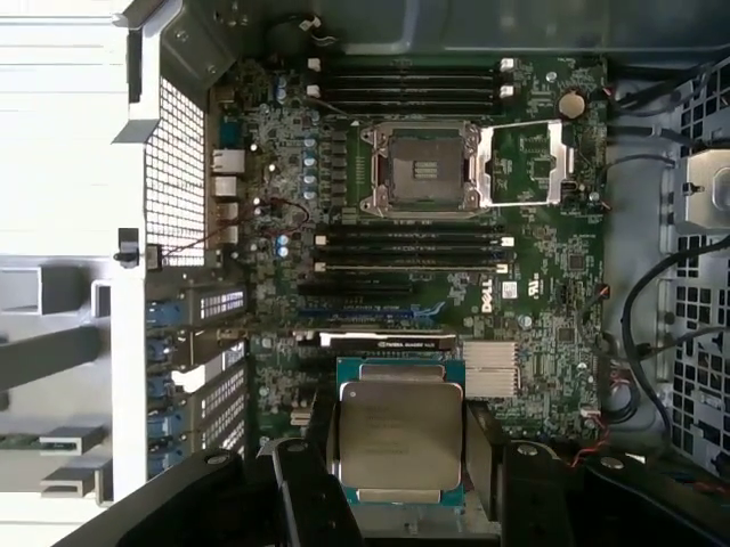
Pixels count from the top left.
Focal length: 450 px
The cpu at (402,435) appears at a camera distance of 16 cm.
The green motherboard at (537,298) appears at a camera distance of 36 cm.
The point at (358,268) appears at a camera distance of 36 cm.
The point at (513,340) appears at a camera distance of 36 cm.
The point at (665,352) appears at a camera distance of 38 cm.
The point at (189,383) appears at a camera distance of 26 cm.
